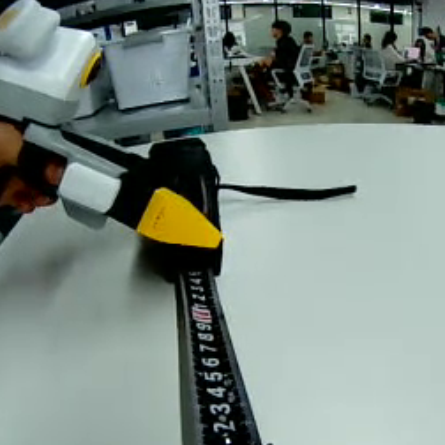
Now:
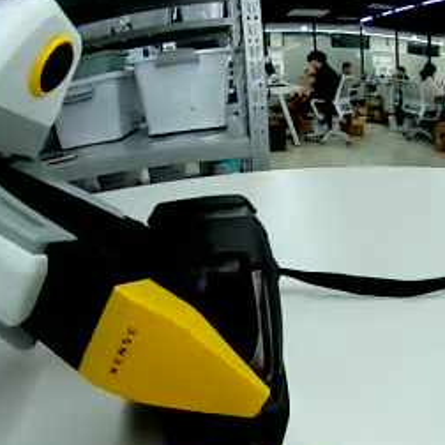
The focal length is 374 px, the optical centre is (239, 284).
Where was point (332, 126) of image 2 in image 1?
[293, 94]
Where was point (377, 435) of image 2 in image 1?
[283, 265]
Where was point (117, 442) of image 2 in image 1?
[129, 281]
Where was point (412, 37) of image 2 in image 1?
[374, 6]
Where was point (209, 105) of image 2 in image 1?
[173, 79]
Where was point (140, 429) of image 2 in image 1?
[142, 274]
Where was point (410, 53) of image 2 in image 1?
[373, 22]
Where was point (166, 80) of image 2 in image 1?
[134, 59]
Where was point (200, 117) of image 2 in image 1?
[165, 91]
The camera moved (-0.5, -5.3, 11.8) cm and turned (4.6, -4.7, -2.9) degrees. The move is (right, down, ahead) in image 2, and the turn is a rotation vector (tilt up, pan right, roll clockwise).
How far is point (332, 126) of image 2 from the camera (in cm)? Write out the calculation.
In image 1: (293, 94)
Lens distortion: too large to triangulate
Estimated depth ≈ 404.8 cm
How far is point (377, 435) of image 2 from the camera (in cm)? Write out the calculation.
In image 1: (283, 265)
Lens distortion: too large to triangulate
Estimated depth ≈ 13.9 cm
